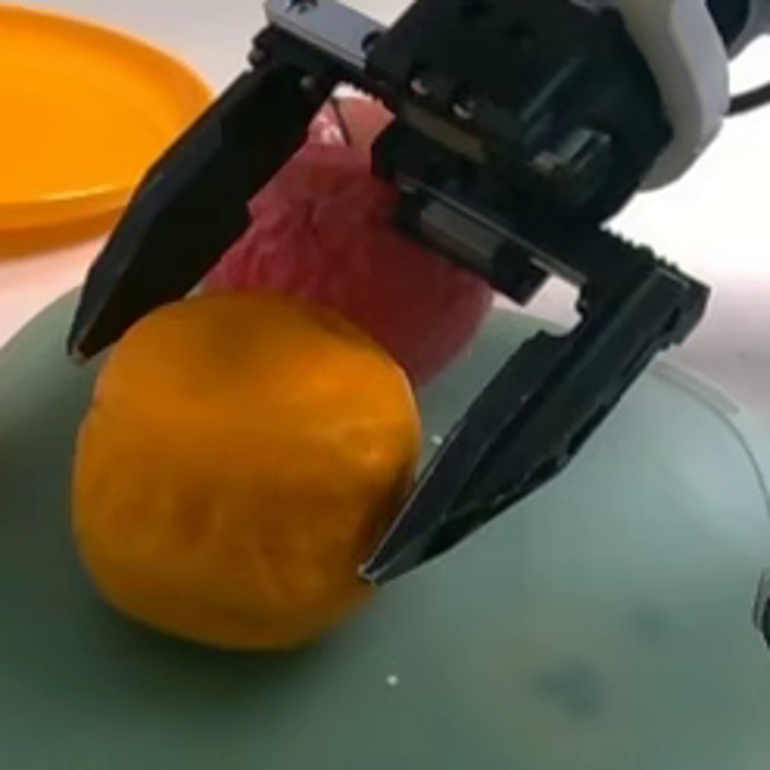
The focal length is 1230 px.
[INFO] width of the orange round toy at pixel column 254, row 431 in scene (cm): 5.7
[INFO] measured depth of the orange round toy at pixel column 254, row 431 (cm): 21.2
